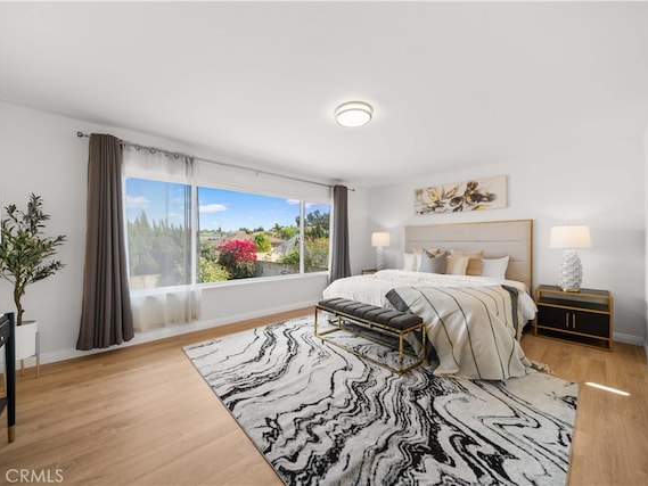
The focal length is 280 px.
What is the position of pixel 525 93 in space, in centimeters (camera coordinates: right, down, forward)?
(168, -124, 230)

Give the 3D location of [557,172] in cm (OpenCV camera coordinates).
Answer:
(318, -96, 376)

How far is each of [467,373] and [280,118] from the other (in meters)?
2.95

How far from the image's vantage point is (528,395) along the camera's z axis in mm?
2142

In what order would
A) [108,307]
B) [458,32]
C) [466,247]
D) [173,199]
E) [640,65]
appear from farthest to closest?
[466,247], [173,199], [108,307], [640,65], [458,32]

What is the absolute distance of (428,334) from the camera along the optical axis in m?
2.64

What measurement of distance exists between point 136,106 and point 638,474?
14.1 ft

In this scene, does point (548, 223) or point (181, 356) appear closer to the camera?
point (181, 356)

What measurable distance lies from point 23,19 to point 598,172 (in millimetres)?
5480

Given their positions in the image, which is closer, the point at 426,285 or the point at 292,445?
the point at 292,445

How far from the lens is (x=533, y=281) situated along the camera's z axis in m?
3.91

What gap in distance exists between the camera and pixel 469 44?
173cm

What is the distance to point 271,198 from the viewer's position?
4744 millimetres

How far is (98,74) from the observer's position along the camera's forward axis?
209cm

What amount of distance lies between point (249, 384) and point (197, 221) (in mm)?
2336

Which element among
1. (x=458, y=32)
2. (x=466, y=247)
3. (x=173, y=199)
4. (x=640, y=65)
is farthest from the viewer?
(x=466, y=247)

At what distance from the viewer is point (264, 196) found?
4.64m

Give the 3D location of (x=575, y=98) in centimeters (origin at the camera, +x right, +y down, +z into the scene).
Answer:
(215, -124, 236)

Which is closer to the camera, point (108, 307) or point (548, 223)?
point (108, 307)

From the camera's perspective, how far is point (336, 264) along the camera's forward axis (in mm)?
5385

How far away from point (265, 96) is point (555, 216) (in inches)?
159

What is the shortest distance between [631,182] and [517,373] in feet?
9.17

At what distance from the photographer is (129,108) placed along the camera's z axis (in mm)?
2615
